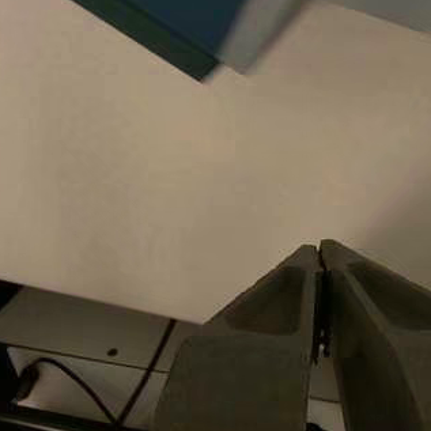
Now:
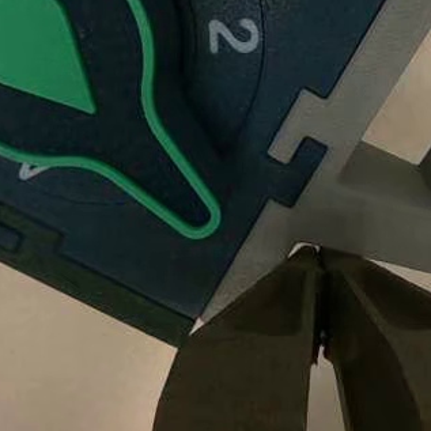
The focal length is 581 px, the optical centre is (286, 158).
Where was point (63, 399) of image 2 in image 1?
[229, 179]
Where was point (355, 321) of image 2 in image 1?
on the gripper
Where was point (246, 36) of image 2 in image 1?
out of view
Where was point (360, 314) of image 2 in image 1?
on the gripper
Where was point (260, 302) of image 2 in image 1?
on the gripper
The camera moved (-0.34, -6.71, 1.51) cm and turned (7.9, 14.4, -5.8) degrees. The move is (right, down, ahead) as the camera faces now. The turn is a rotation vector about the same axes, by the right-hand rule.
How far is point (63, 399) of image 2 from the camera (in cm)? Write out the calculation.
In image 1: (229, 179)
Lens distortion: small
Without the rotation = (229, 179) rotated by (-7.9, -14.4, 5.8) degrees = (66, 250)
Parallax in y = 250 - 399 = -149 px
Pixels from centre = 250 - 158 = 92 px
Depth = (focal length × move down - pixels from centre × move ahead) / parallax = (581 × (-6.71) - 92 × 1.51) / (-149) = (-3898.51 - 138.92) / (-149) = -4037.43 / (-149) = 27.1 cm
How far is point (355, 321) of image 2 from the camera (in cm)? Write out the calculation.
In image 1: it moves with the camera, so can't triangulate
Depth by eye ≈ 10.4 cm
